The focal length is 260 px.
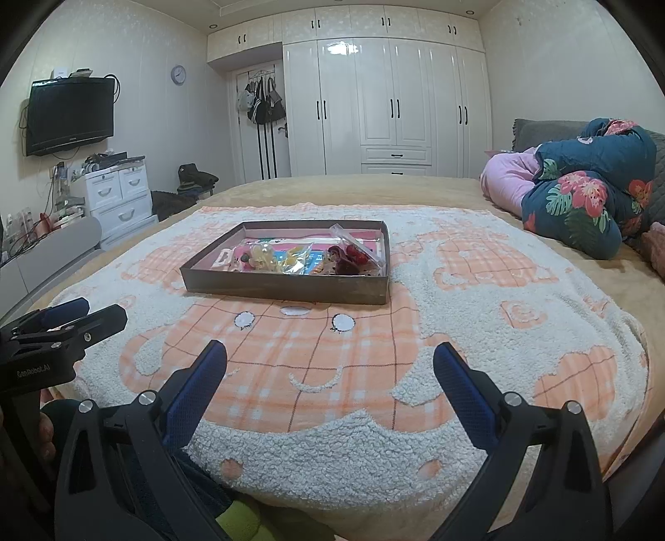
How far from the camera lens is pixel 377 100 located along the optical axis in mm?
2257

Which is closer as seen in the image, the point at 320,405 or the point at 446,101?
the point at 320,405

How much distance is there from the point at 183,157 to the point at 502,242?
280.5cm

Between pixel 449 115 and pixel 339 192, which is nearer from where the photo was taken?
pixel 339 192

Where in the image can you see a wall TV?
(70, 114)

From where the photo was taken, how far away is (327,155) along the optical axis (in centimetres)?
261.1

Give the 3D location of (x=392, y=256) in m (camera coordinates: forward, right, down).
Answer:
(0.417, 0.103, -0.028)

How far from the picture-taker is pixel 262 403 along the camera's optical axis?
0.180 m

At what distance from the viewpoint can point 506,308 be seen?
0.261 meters

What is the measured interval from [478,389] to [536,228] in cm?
72.5

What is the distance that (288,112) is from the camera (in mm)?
2411

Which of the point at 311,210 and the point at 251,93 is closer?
the point at 311,210

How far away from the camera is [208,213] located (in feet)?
2.690

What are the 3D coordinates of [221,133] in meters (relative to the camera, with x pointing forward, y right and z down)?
(2.804, -1.446, -1.859)

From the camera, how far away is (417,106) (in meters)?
2.220

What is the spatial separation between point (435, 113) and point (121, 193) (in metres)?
2.979

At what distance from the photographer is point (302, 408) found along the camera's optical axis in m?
0.176

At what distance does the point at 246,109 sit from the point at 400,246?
3.462m
